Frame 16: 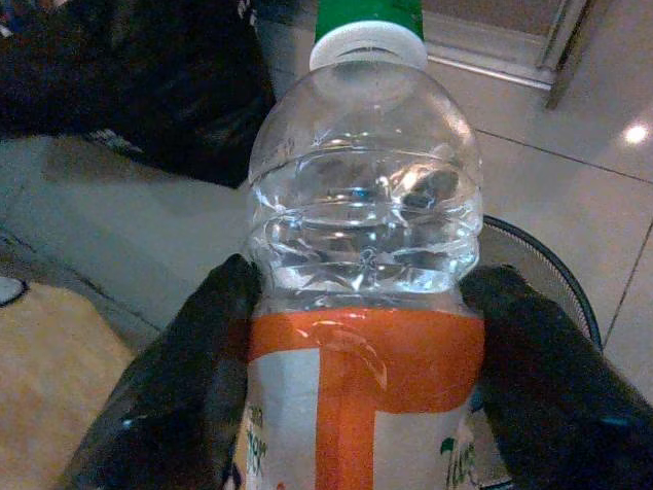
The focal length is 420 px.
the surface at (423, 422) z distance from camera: 2.8 inches
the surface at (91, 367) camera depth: 13.0 inches
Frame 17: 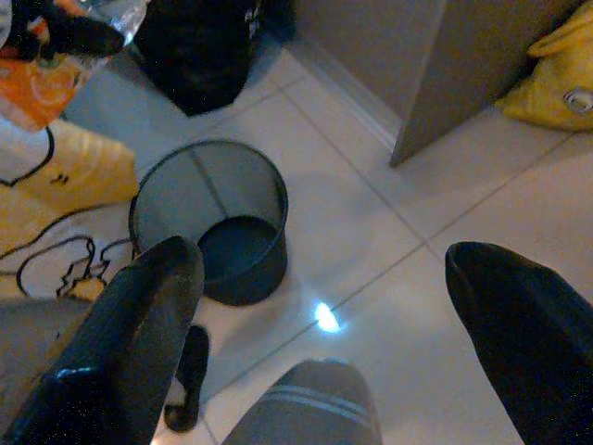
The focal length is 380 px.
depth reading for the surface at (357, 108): 37.5 inches
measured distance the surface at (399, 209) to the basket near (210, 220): 16.6 inches
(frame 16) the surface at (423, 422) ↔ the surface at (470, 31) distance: 29.5 inches
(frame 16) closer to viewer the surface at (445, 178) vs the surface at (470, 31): The surface at (445, 178)
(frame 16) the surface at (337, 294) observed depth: 3.0 inches
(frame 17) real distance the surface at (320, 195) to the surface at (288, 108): 10.4 inches
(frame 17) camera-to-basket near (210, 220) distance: 31.7 inches
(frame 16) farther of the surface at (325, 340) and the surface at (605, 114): The surface at (605, 114)
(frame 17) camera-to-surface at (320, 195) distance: 34.3 inches
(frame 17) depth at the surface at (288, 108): 38.4 inches
